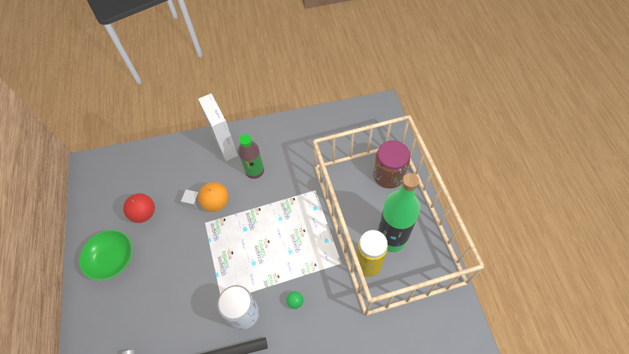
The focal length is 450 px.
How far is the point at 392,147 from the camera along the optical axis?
43.49 inches

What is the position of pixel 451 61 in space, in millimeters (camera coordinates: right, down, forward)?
(783, -659, 2553)

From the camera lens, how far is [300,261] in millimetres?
1089

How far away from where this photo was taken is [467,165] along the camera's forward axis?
222.4 cm

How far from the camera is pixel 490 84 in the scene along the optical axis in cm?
246.3

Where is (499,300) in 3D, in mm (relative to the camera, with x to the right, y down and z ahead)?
(787, 524, 1904)

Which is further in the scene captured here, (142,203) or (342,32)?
(342,32)

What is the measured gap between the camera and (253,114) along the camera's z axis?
241.6 cm

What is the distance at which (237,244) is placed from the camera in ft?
3.660

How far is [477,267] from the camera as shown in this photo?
3.052 ft

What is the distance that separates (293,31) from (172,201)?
5.941ft

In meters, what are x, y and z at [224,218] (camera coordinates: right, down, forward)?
(-0.230, 0.106, 1.151)

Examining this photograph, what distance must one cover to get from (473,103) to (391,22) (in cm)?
74.0

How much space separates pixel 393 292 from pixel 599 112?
6.709 ft

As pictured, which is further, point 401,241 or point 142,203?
point 142,203

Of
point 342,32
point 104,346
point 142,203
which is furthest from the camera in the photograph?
point 342,32

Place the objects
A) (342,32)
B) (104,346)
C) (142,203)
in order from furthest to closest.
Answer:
(342,32) → (142,203) → (104,346)

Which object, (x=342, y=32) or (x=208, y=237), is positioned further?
(x=342, y=32)

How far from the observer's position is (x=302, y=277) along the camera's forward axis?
1070 mm

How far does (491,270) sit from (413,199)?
1.268m

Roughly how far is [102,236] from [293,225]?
476 millimetres

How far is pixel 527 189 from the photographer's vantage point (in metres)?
2.150

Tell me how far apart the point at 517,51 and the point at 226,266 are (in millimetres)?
2232
